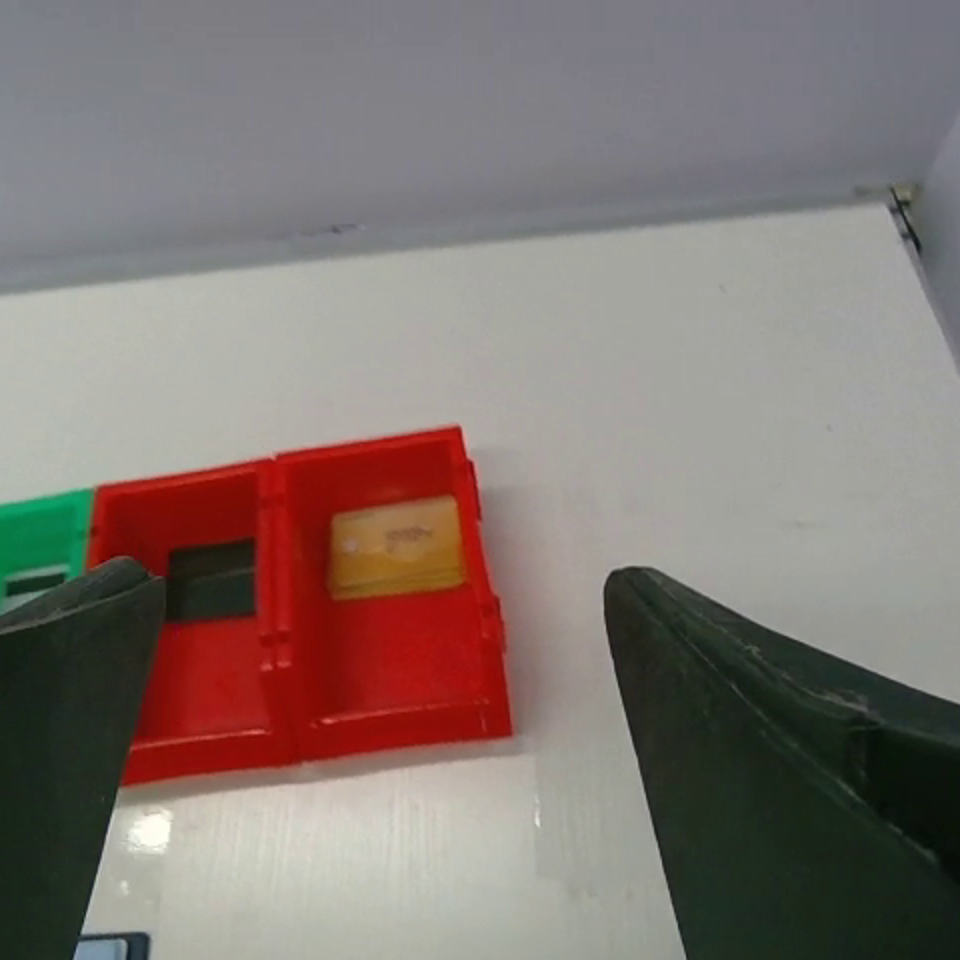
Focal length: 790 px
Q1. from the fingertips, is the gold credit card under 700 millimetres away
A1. yes

